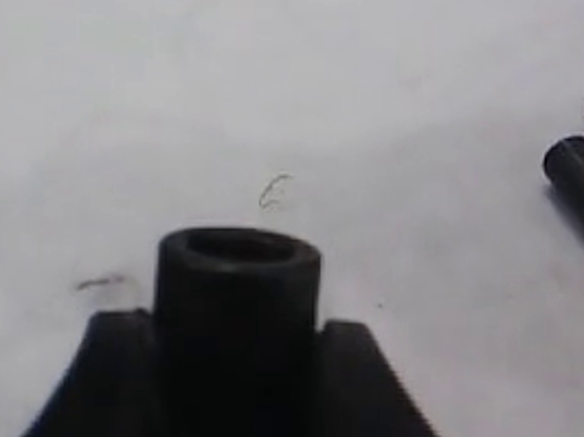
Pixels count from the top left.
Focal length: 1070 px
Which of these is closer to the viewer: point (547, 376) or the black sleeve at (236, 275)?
black sleeve at (236, 275)
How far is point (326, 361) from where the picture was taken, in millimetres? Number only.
107
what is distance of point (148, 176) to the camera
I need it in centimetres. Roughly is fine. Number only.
38
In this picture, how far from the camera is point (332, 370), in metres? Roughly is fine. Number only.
0.10
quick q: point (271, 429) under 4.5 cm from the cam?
Nope
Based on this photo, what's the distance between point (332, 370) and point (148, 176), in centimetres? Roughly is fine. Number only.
28
